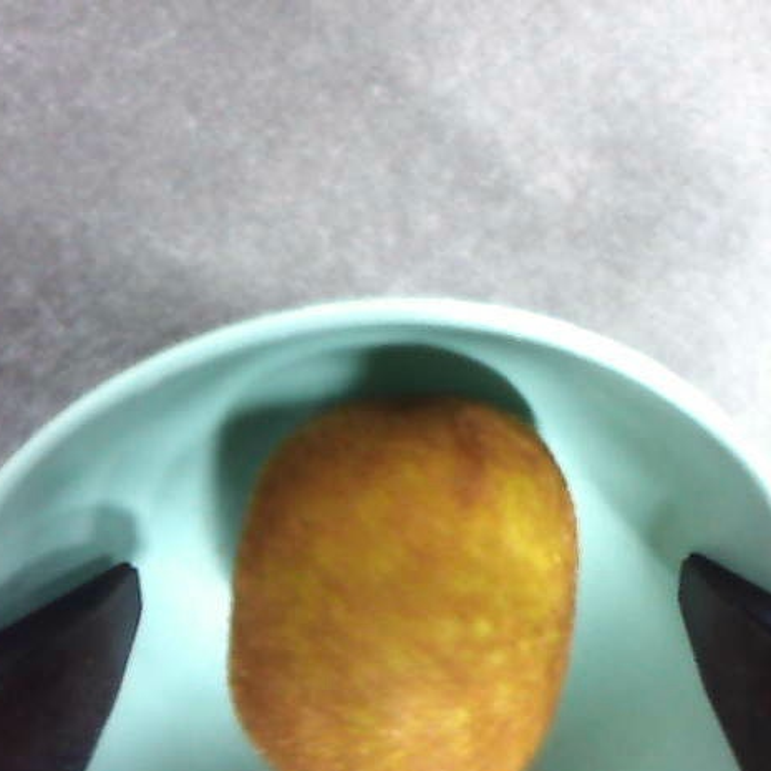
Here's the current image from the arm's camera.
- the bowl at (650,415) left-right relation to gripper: Right
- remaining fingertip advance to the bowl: 0.8 cm
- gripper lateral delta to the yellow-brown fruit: 0.3 cm to the left
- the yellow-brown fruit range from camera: 11.1 cm
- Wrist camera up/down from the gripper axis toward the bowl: Up
